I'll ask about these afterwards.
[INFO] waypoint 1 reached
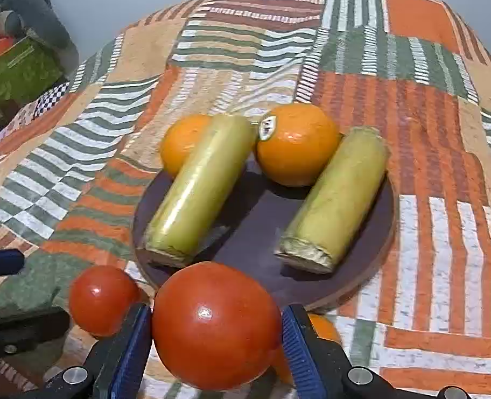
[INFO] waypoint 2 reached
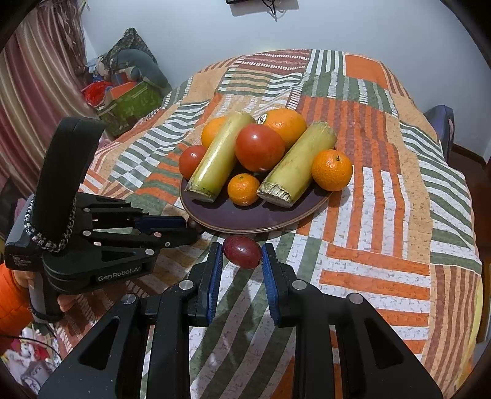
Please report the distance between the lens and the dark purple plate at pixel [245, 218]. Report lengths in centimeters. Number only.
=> 18.2
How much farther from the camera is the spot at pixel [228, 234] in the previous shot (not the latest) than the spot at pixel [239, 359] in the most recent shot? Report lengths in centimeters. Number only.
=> 13.3
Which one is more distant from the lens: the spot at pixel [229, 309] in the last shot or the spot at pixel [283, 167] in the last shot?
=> spot at pixel [283, 167] in the last shot
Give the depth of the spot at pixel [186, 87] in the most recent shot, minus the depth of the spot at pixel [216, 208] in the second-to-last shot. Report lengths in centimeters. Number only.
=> 25.9
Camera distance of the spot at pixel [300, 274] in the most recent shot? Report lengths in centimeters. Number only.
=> 13.8
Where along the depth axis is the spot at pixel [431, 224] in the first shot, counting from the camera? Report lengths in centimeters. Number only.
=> 20.6
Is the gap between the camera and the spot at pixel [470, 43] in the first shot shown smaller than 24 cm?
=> no
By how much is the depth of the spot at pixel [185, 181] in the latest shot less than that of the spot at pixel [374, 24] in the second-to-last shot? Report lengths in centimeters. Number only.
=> 17.7
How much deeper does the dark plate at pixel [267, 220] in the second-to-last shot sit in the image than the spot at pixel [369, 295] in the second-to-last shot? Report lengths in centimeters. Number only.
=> 6.0
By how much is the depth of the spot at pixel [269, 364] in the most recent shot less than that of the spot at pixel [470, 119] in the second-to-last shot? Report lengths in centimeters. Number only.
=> 20.9
